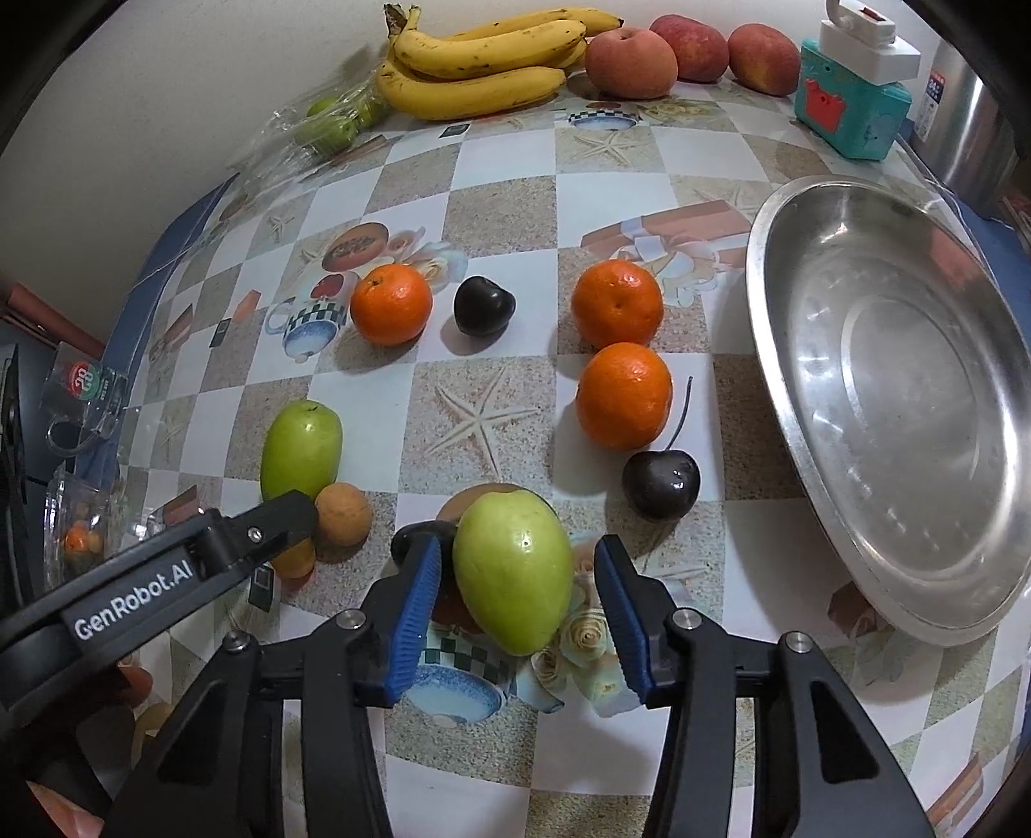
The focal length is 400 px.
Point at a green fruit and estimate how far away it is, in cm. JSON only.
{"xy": [513, 554], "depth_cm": 10.9}
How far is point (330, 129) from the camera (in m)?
0.25
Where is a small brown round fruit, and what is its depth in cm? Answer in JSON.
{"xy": [345, 516], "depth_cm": 14.4}
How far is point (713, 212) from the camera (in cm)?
16.4
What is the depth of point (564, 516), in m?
0.14
